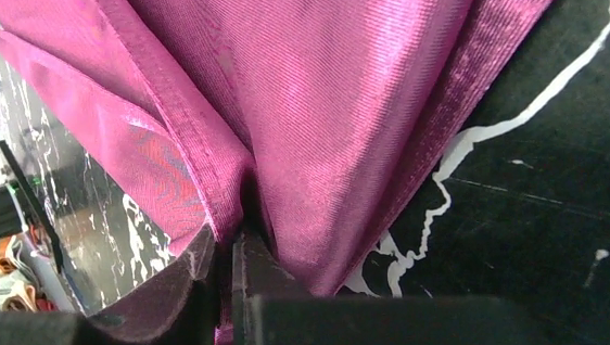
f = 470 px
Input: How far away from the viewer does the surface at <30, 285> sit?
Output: The surface at <30, 285> sits about 0.72 metres away.
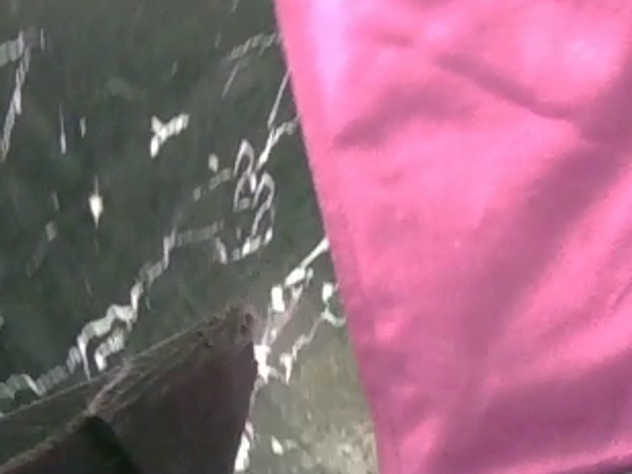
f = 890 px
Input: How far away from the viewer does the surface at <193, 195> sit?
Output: The surface at <193, 195> sits about 0.32 metres away.
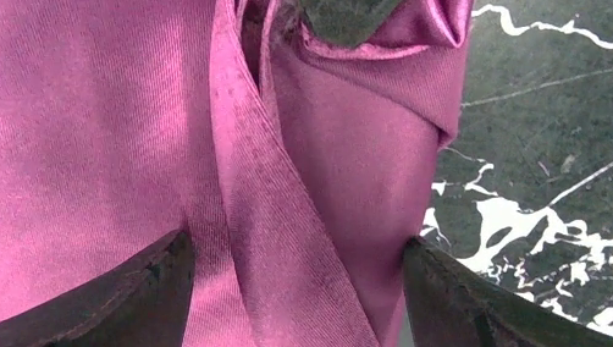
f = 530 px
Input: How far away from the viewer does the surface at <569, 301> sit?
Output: The surface at <569, 301> sits about 0.18 metres away.
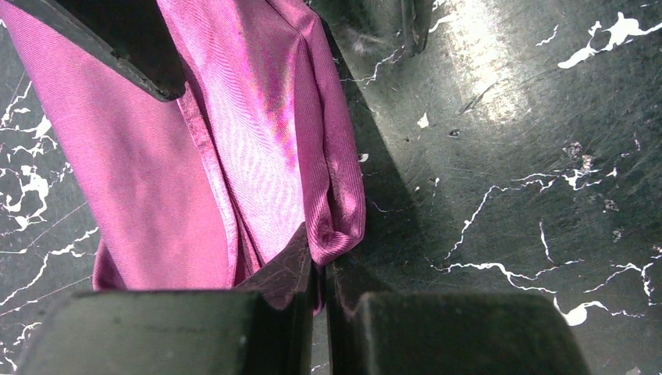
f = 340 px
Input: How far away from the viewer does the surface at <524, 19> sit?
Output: The surface at <524, 19> sits about 0.13 metres away.
